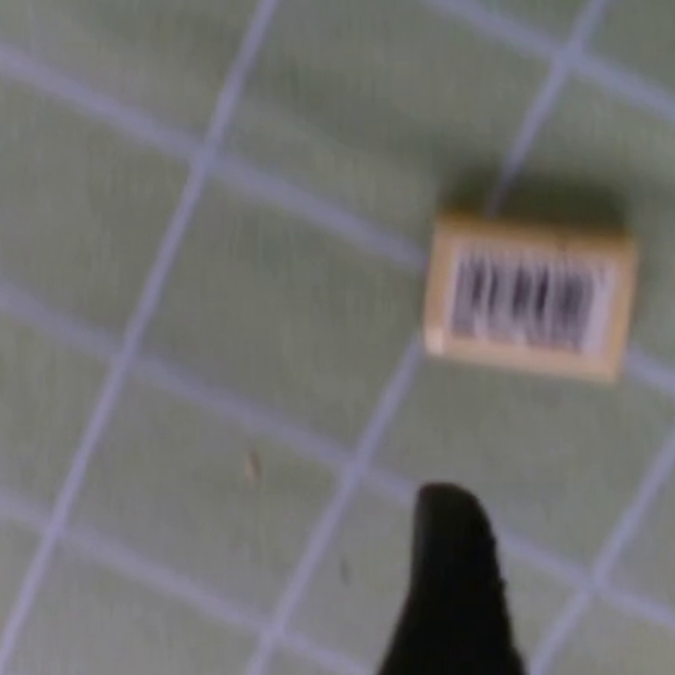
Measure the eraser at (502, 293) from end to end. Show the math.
Real size ≈ 3.7 cm
Opposite edges: (427, 284), (630, 310)
Apparent size = √((630 − 427)² + (310 − 284)²) = 205 px
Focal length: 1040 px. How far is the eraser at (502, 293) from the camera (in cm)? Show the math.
Distance from the camera = focal length × real size / apparent size = 1040 × 3.7 / 205 = 18.8 cm
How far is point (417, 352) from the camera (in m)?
0.202
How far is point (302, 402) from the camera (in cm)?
20.8
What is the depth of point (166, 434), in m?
0.215
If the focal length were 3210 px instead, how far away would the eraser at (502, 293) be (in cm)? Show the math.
Distance from the camera = focal length × real size / apparent size = 3210 × 3.7 / 205 = 57.9 cm
